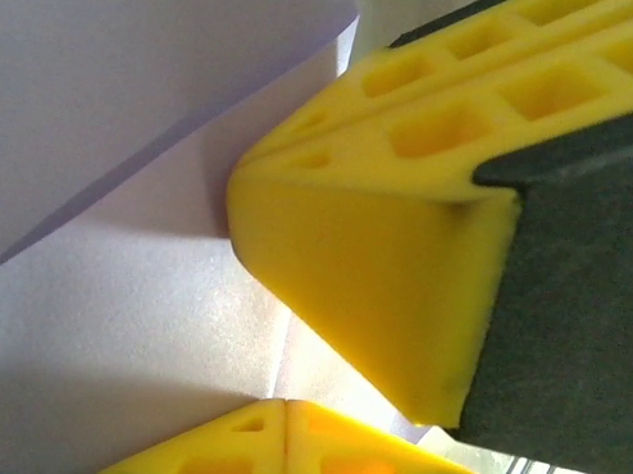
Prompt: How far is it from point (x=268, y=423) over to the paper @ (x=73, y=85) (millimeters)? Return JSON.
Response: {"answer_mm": 57}

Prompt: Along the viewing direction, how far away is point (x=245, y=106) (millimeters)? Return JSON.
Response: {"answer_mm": 77}

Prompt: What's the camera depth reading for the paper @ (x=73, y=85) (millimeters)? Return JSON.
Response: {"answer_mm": 58}

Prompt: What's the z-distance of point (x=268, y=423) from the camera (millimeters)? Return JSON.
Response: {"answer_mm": 80}

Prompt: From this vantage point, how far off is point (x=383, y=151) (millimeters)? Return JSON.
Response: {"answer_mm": 58}

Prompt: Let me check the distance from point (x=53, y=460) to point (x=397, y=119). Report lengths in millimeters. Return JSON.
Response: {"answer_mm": 63}

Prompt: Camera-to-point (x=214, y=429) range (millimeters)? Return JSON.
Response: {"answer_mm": 77}

